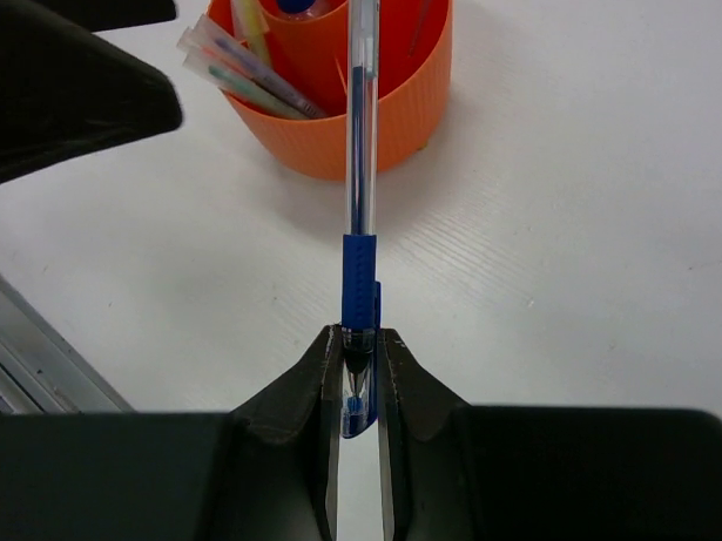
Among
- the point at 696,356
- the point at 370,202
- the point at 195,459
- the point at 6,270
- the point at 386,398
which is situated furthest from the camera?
the point at 6,270

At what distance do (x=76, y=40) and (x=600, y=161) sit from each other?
1.000ft

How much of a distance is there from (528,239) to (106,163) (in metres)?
0.34

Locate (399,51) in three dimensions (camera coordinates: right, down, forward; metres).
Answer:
(0.024, -0.138, 0.291)

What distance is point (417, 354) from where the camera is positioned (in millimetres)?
294

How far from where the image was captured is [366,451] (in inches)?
11.17

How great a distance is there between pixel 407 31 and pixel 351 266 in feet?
0.67

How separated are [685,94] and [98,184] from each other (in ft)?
1.46

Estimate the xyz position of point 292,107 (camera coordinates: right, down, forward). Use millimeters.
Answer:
(-41, -97, 276)

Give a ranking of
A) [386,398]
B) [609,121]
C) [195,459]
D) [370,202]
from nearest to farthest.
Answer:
[195,459] < [386,398] < [370,202] < [609,121]

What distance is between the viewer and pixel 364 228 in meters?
0.14

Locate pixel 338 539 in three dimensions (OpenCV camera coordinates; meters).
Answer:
(-0.013, 0.160, 0.273)

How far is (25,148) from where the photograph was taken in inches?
4.13

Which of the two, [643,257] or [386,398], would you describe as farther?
[643,257]

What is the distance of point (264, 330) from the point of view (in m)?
0.32

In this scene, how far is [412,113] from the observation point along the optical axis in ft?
0.87

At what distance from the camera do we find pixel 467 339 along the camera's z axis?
0.29 meters

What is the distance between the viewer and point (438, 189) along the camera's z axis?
1.057 ft

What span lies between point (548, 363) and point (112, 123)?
25.8 cm

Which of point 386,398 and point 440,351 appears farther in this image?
point 440,351

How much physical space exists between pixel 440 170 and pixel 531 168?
61 millimetres

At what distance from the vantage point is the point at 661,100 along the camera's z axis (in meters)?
0.31

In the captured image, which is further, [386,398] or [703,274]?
[703,274]
